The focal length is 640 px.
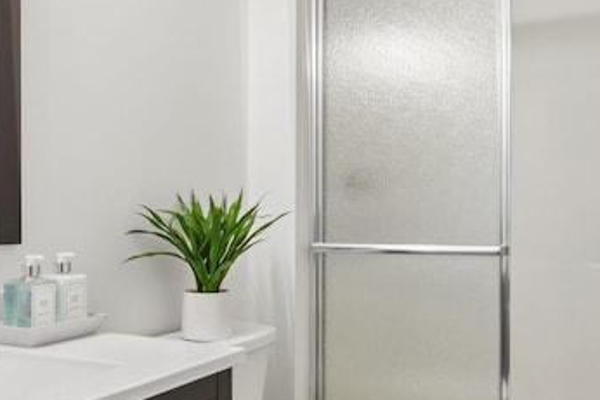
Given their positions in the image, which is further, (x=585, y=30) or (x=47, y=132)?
(x=585, y=30)

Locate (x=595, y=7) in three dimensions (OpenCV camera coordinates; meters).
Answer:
(1.10, -0.71, 2.38)

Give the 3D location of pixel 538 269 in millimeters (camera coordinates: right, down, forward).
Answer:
(918, 268, 2428)

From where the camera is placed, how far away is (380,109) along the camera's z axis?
1.99m

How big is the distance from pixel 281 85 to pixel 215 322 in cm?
83

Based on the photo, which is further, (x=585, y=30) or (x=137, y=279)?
(x=585, y=30)

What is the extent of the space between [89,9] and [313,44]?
2.72 ft

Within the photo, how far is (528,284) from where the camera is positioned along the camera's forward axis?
2.43 meters

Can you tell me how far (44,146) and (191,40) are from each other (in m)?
0.62

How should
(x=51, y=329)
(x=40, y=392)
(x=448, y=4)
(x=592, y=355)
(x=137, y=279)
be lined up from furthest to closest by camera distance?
(x=592, y=355) > (x=448, y=4) > (x=137, y=279) > (x=51, y=329) > (x=40, y=392)

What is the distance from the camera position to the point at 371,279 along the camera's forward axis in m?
1.98

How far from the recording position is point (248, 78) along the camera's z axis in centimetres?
207

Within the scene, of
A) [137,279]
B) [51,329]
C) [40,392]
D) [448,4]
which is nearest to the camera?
[40,392]

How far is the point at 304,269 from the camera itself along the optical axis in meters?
2.02

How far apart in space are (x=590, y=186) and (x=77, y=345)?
1.94m

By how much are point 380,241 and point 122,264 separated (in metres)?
0.81

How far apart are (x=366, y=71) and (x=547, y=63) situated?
0.87 metres

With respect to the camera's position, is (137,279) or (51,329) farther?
(137,279)

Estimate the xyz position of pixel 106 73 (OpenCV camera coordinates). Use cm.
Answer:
(-45, -29, 150)

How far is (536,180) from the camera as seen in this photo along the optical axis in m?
2.47

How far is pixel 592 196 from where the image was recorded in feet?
7.76

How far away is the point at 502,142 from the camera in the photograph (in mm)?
1819

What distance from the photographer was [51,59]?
1366mm
